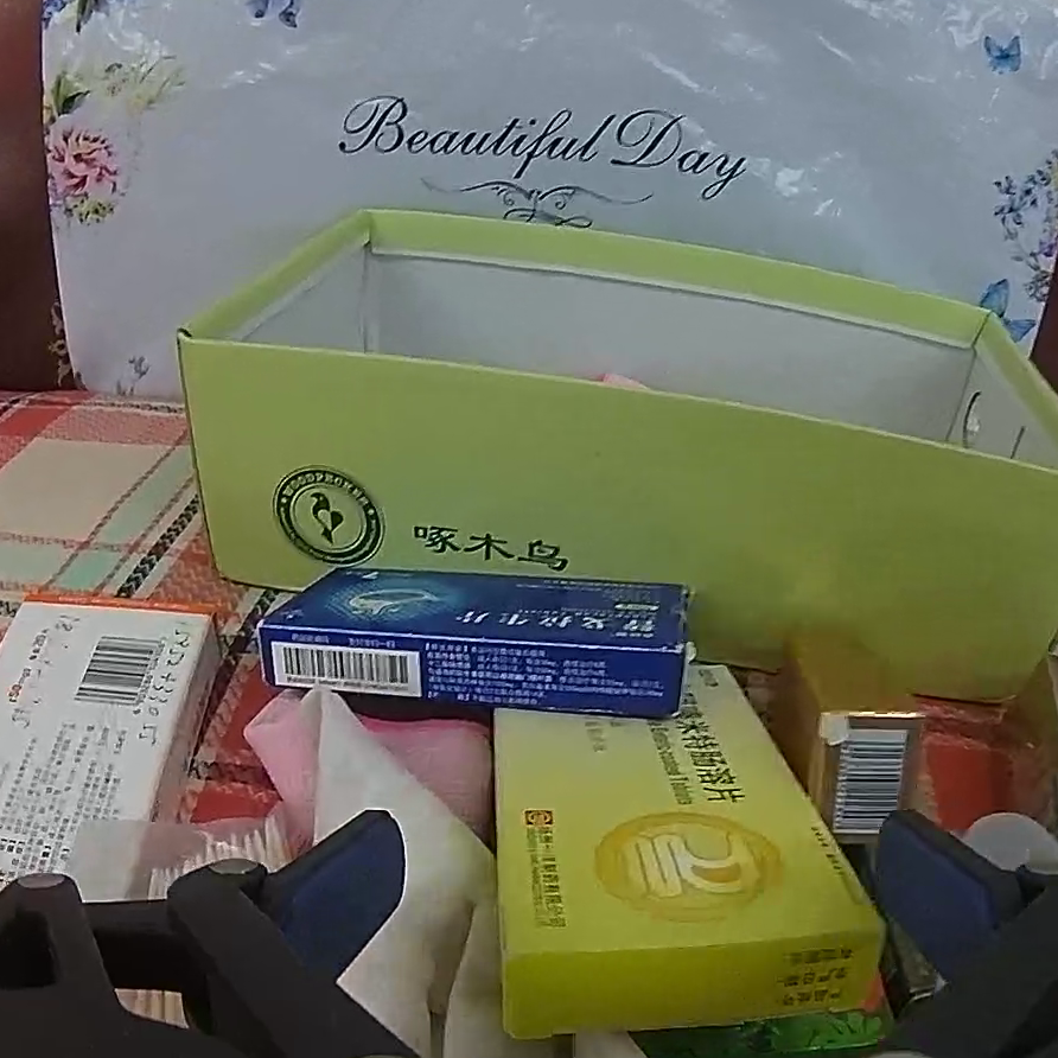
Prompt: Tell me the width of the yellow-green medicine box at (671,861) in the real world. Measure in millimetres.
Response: My estimate is 63 millimetres.

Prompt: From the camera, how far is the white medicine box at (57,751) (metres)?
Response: The camera is 0.188 metres from the white medicine box at (57,751).

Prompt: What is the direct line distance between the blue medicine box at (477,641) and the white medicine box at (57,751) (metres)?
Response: My estimate is 0.115 metres.

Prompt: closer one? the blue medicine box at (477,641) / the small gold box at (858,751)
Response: The small gold box.

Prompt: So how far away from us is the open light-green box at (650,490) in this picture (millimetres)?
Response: The camera is 239 millimetres from the open light-green box at (650,490).

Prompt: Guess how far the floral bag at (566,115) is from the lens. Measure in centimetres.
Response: Estimated at 32.6 centimetres.

